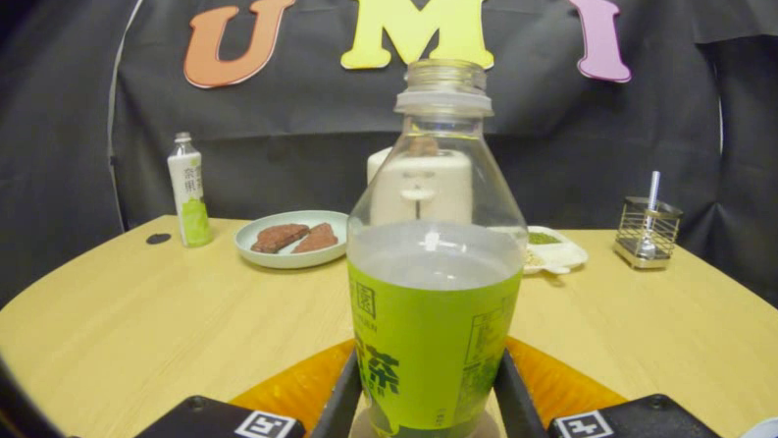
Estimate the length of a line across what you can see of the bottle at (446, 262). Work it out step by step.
Physical size ≈ 5.9 cm
Edges: (347, 262), (523, 262)
Apparent size = 523 - 347 = 176 px
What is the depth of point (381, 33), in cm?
55.7
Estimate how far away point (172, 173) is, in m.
0.37
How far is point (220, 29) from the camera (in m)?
0.49
